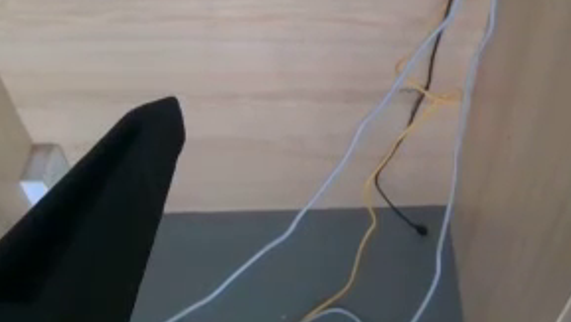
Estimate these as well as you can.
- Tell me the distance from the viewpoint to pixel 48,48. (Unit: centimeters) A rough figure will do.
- 109 centimeters.
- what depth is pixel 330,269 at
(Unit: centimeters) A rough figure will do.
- 127 centimeters.
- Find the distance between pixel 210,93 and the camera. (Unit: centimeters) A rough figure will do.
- 113 centimeters.
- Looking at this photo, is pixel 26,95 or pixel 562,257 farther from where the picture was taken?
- Pixel 26,95.
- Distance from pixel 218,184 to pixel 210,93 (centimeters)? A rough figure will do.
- 25 centimeters.
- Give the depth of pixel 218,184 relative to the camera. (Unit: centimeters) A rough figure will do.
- 132 centimeters.
